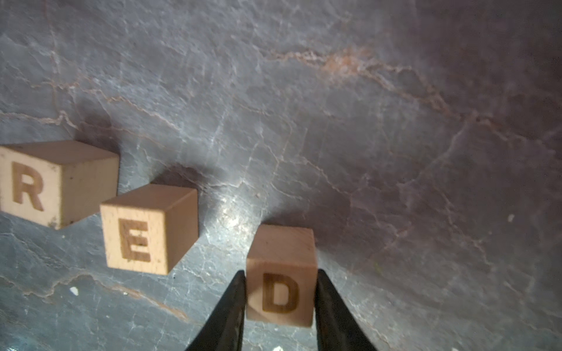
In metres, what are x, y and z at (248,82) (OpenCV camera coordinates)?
(-0.015, -0.043, 0.100)

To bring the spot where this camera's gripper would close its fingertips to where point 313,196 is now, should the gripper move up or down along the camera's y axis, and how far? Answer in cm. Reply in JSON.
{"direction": "up", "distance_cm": 3.8}

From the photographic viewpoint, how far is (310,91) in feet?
0.321

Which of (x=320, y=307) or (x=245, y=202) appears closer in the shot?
(x=320, y=307)

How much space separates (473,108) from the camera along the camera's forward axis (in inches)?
3.63

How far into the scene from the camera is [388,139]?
9.9 cm

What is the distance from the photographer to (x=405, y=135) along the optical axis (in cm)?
9.7

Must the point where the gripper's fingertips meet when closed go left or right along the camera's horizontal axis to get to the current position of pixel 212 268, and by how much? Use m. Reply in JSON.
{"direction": "left", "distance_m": 0.041}

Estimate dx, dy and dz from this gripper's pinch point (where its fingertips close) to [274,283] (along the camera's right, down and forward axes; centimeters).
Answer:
(-0.2, -0.5, -0.9)

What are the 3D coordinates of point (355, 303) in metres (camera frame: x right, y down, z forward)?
(0.047, 0.074, 0.119)

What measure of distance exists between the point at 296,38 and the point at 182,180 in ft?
0.304

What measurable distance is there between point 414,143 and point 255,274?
9.6 cm

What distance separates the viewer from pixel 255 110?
0.102 meters

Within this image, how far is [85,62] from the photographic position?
0.106m

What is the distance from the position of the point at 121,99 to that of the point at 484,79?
18.1 centimetres

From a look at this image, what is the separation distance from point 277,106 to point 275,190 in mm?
42

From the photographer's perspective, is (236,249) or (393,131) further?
(236,249)

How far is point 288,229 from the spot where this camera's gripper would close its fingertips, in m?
0.026

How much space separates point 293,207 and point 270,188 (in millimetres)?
16

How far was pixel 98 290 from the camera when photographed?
0.137 meters

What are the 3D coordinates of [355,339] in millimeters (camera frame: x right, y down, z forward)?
(23, 46, 58)

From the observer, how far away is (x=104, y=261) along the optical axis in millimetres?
132

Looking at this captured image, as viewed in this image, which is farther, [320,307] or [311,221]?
[311,221]

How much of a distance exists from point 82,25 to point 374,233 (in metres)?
0.186

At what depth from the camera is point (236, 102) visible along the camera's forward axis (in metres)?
0.103
